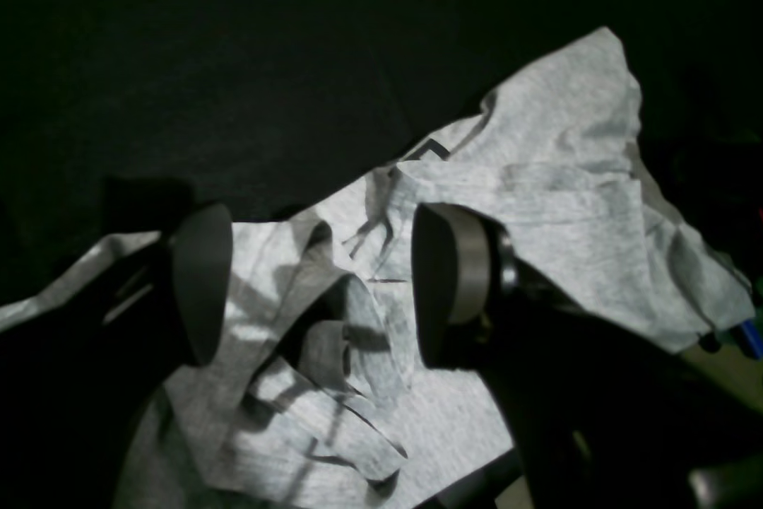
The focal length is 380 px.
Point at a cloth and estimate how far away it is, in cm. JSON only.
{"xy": [350, 428], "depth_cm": 18.9}
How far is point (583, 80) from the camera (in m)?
0.246
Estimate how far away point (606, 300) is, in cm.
21.8
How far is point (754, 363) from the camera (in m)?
0.280
